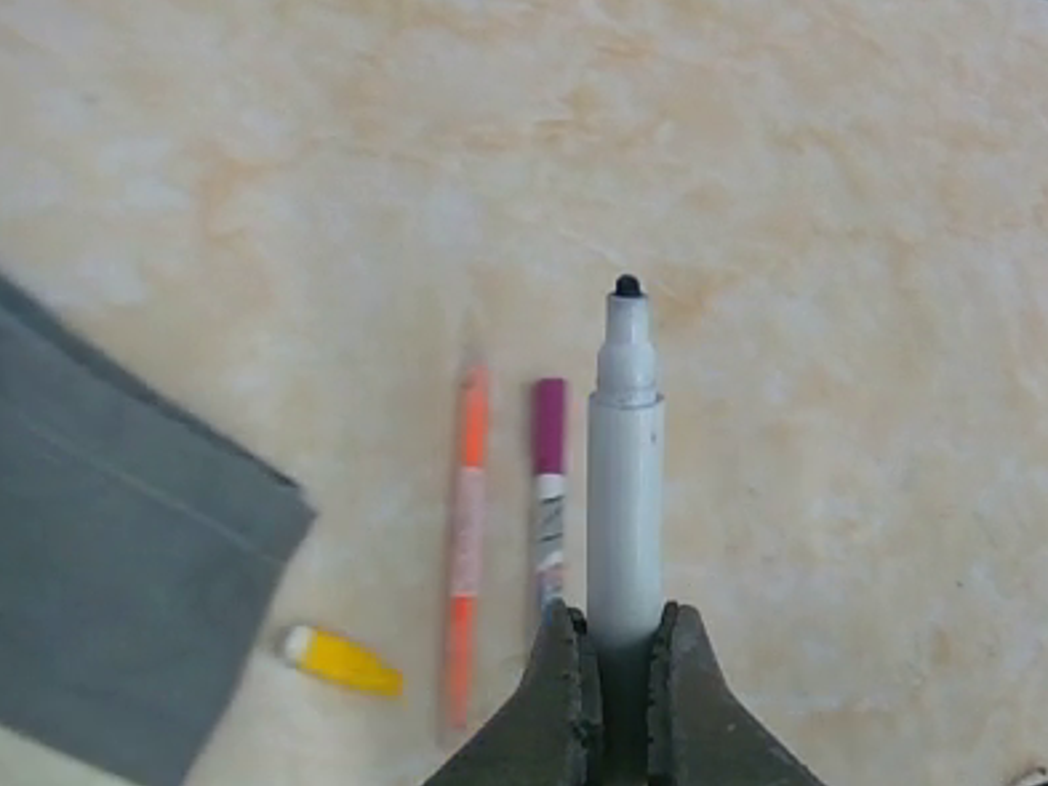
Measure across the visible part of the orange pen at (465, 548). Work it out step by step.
Real size ≈ 13.8 cm
Opposite edges: (457, 731), (475, 364)
Apparent size = √((475 - 457)² + (731 - 364)²) = 367 px
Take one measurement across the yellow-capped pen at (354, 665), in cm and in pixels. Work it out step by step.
Real size ≈ 4.1 cm
Opposite edges: (282, 641), (401, 681)
Apparent size = √((401 - 282)² + (681 - 641)²) = 126 px
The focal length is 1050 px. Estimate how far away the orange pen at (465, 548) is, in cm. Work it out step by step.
Depth = focal length × real size / apparent size = 1050 × 13.8 / 367 = 39.5 cm
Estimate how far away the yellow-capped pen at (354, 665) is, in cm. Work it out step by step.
Depth = focal length × real size / apparent size = 1050 × 4.1 / 126 = 34.2 cm
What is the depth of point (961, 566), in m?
0.524
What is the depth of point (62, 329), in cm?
31.9
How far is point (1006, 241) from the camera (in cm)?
62.3
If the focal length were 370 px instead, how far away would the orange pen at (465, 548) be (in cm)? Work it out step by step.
Depth = focal length × real size / apparent size = 370 × 13.8 / 367 = 13.9 cm
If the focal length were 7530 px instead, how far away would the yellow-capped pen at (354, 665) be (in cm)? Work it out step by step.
Depth = focal length × real size / apparent size = 7530 × 4.1 / 126 = 245.0 cm
